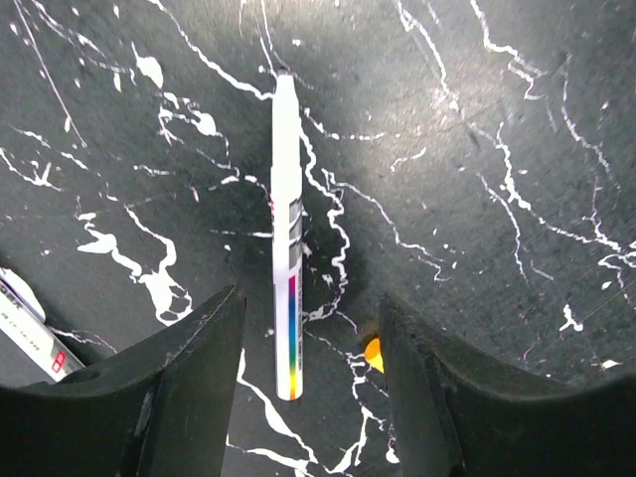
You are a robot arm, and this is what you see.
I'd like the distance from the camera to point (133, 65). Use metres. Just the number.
0.128
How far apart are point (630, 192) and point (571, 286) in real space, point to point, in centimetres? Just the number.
4.1
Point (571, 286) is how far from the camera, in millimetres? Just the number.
171
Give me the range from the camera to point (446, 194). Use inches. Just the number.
6.0
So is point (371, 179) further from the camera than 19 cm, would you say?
No.
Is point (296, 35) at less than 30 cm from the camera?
Yes.
